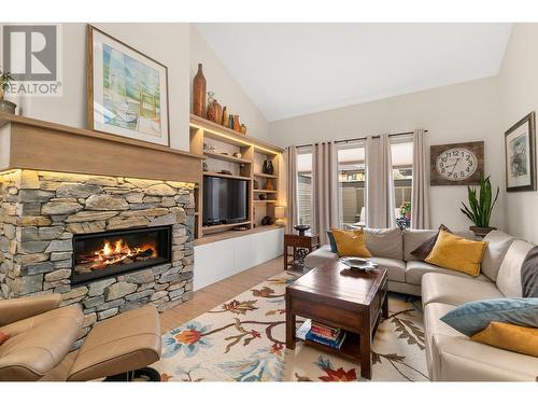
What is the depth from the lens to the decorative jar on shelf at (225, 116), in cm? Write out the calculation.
Edge pixels: (226, 106), (224, 126)
Physical span parallel to the image plane ≈ 31.4 cm
Span in the image = sqrt((226 - 224)^2 + (126 - 106)^2) = 20 px
Focal length ≈ 240 px
Depth = focal length * physical span / span in the image = 240 * 31.4 / 20 = 376.8 cm
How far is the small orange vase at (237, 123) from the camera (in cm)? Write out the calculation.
Edge pixels: (237, 114), (237, 131)
Physical span parallel to the image plane ≈ 28.2 cm
Span in the image = 131 - 114 = 17 px
Depth = focal length * physical span / span in the image = 240 * 28.2 / 17 = 398.1 cm
